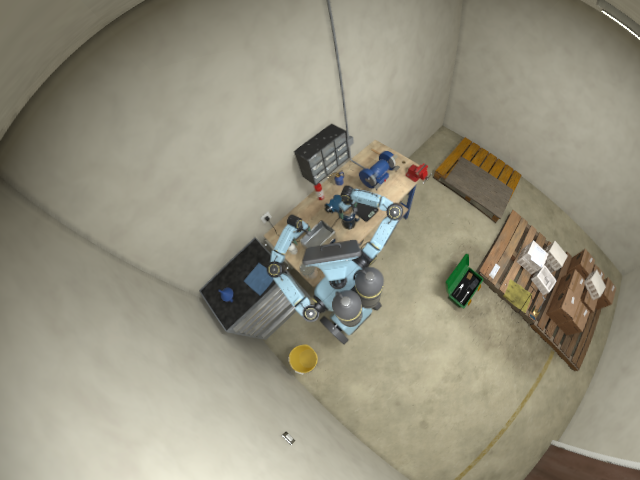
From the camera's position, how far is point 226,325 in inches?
69.86

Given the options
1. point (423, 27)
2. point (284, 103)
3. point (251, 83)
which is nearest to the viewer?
point (251, 83)

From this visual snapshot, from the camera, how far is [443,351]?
7.329 feet

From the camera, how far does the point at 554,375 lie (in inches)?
68.19

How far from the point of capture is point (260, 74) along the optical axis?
114.7 cm

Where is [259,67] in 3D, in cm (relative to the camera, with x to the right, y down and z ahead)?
(-32.9, -93.8, 111.0)

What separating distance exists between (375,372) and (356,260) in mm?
1542

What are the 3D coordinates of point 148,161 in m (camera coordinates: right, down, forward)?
(-0.865, -0.396, 1.014)

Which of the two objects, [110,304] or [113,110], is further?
[110,304]

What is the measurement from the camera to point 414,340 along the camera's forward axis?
7.709 feet

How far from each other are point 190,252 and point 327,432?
179.8 centimetres

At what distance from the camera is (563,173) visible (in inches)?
87.76

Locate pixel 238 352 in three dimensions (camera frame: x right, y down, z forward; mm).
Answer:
(-641, 885, 1763)

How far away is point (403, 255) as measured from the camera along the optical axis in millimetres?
2776

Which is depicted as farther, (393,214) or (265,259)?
(265,259)

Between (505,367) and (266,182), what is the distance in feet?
10.029

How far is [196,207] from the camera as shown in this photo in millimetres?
1435

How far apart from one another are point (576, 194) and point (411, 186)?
9.412 feet

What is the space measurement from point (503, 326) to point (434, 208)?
1699mm

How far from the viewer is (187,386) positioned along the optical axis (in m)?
0.900

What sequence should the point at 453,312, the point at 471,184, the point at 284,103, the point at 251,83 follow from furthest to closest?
the point at 471,184
the point at 453,312
the point at 284,103
the point at 251,83

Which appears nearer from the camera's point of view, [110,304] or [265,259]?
[110,304]

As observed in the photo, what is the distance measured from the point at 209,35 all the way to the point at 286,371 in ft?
9.076
